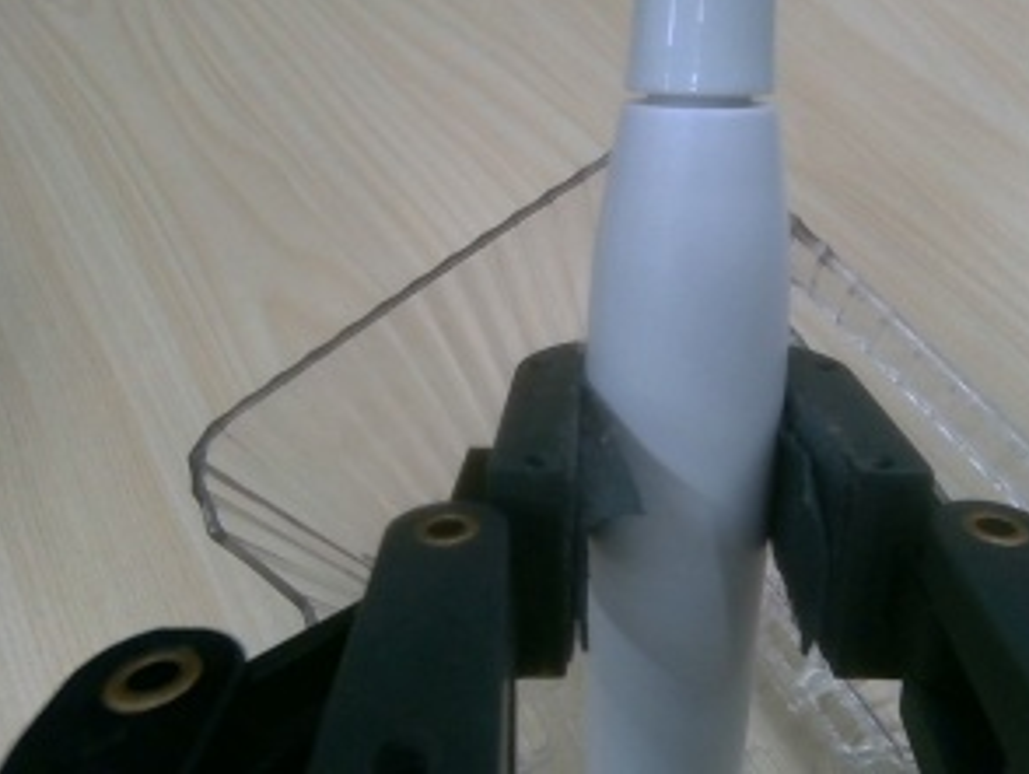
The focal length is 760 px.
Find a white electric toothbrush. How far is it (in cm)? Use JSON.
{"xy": [684, 355], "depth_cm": 7.5}
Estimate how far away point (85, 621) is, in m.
0.20
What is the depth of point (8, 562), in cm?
21.4
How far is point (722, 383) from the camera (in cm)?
7.5
